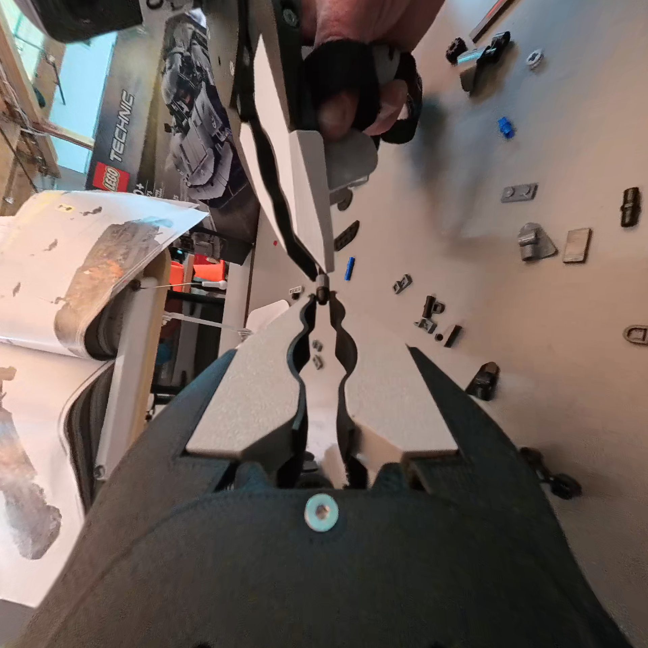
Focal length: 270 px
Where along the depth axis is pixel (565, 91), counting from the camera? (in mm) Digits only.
148
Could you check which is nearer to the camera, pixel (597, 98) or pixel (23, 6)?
pixel (23, 6)
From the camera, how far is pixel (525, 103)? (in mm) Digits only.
164
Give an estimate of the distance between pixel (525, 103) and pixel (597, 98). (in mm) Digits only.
37
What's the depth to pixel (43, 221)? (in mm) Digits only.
331
